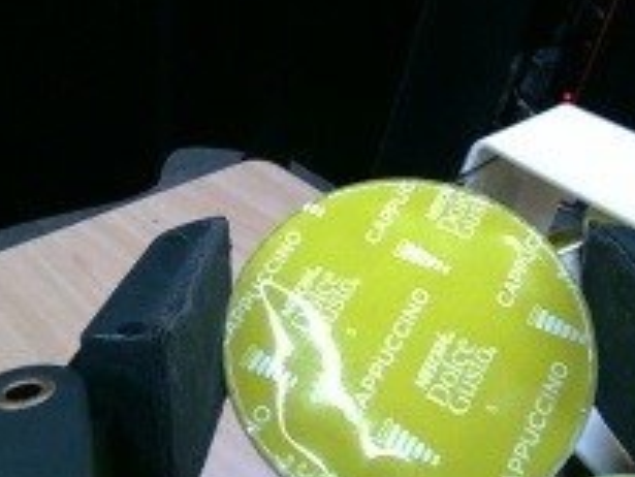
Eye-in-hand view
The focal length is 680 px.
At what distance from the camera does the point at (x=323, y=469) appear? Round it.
I'd say 9 cm.
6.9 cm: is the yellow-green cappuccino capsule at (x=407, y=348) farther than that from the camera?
Yep
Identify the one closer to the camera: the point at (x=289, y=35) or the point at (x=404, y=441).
The point at (x=404, y=441) is closest.
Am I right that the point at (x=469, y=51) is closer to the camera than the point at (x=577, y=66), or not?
Yep
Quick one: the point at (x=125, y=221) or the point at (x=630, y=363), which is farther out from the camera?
Looks like the point at (x=125, y=221).
